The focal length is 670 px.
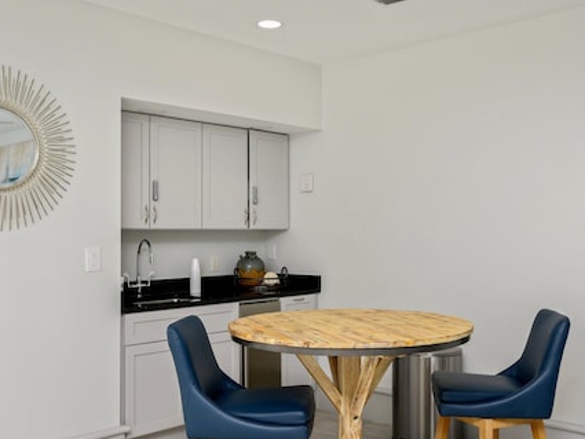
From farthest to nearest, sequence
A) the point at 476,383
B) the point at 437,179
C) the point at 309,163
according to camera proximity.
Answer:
the point at 309,163, the point at 437,179, the point at 476,383

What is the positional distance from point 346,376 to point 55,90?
2.12m

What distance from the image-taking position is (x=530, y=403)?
2.76 m

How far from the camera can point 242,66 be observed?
451 cm

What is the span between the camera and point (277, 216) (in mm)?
5176

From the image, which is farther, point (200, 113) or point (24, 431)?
point (200, 113)

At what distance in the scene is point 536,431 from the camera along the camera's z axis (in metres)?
2.88

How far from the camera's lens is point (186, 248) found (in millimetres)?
4889

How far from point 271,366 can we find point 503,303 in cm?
163

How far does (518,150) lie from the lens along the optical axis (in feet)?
13.1

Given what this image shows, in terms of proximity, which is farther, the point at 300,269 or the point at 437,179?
the point at 300,269

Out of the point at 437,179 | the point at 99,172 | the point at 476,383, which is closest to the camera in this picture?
the point at 476,383

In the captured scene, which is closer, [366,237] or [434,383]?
[434,383]

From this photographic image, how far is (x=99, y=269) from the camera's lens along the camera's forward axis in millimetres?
3686

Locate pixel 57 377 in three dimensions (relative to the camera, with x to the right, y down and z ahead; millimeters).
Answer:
(-1236, 832, 3481)

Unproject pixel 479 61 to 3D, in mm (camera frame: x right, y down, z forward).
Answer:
(1167, -984, 4181)

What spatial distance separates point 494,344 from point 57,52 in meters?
3.02

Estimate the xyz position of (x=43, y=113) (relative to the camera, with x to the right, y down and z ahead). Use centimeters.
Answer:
(-128, -54, 348)

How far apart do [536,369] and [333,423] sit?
6.19ft

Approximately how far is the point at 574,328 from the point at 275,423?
2.03 meters

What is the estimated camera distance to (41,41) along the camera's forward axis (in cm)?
350

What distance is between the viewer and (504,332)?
158 inches

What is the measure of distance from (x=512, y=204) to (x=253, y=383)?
2.06m
